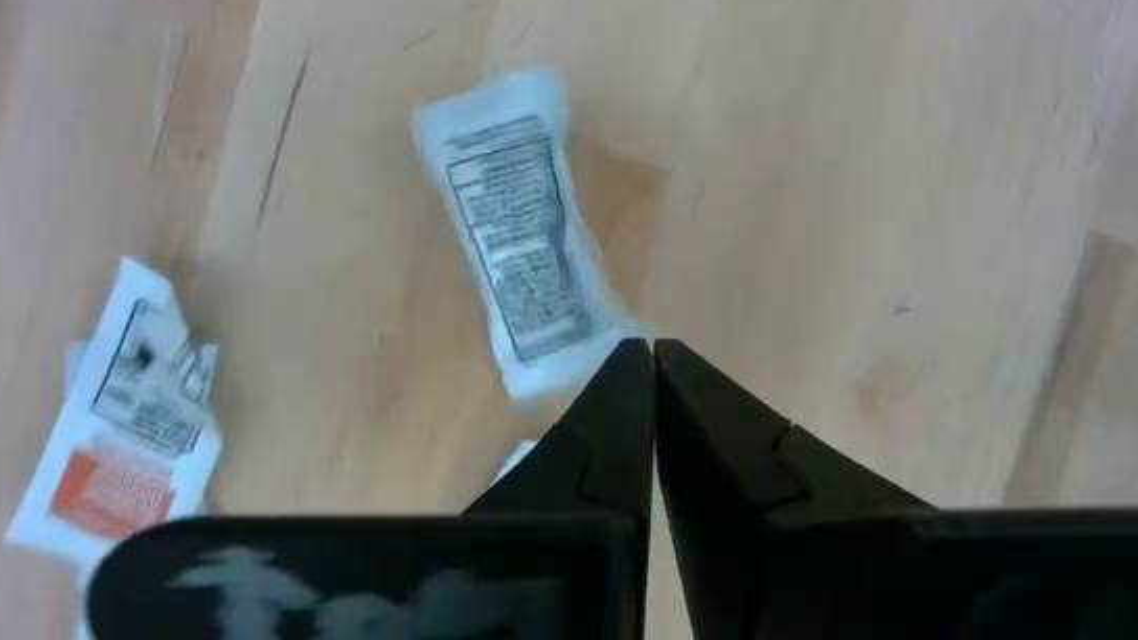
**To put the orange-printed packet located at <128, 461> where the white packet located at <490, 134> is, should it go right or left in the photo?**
right

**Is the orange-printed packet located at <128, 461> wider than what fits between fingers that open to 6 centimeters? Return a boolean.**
false

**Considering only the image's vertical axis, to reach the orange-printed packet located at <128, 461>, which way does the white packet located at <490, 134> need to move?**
down

